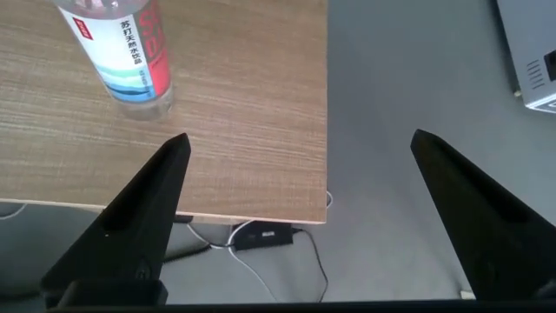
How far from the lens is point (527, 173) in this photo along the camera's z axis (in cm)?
140.0

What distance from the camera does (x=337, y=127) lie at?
1177mm

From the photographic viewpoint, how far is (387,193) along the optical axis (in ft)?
3.836

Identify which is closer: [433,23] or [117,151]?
[117,151]

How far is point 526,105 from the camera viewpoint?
1.488m

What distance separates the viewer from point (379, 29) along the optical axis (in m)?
1.341

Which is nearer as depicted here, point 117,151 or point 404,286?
point 117,151

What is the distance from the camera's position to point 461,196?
0.291 ft

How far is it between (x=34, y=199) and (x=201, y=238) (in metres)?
0.751

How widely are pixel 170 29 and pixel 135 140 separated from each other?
136mm

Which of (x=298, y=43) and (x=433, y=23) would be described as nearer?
(x=298, y=43)

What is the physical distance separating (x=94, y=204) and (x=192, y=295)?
0.788m

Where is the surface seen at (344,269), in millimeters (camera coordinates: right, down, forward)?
(249, 430, 1060)

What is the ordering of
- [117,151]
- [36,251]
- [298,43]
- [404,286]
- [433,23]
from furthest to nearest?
[433,23] > [404,286] > [36,251] > [298,43] > [117,151]

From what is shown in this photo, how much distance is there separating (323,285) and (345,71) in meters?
0.871

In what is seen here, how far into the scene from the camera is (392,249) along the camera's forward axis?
112.6 centimetres

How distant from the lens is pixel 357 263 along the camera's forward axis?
1078 millimetres

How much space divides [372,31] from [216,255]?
46.26 inches

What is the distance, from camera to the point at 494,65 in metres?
1.493

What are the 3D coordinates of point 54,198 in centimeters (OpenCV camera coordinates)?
(-20.0, 4.0, 25.3)

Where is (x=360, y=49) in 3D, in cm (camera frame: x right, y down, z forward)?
(37.2, -46.9, 128.5)

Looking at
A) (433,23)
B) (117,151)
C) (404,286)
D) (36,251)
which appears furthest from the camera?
(433,23)

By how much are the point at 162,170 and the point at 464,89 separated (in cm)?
165.9
